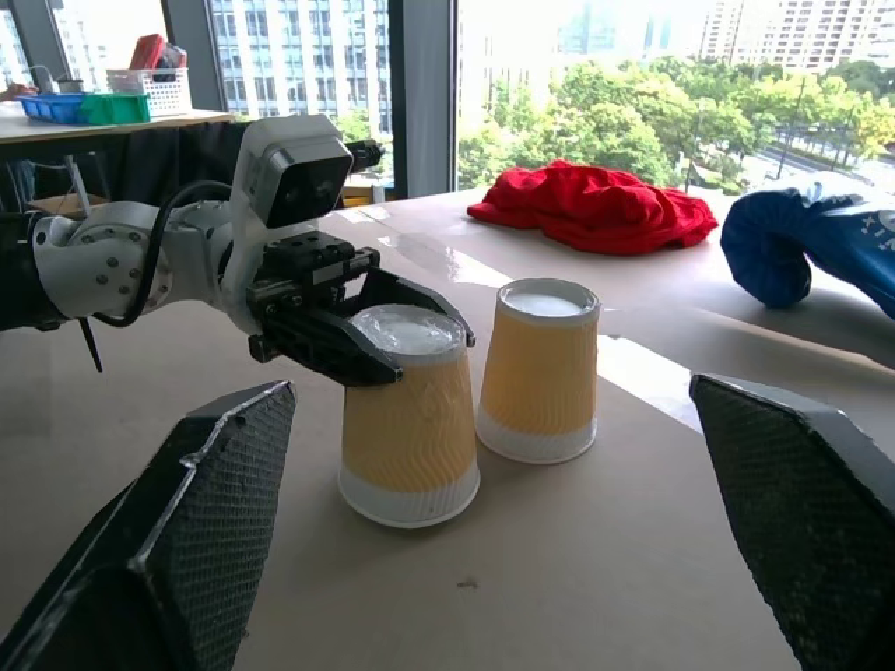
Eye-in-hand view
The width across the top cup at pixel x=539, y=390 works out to 6 cm.
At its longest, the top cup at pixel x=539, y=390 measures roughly 10 cm.
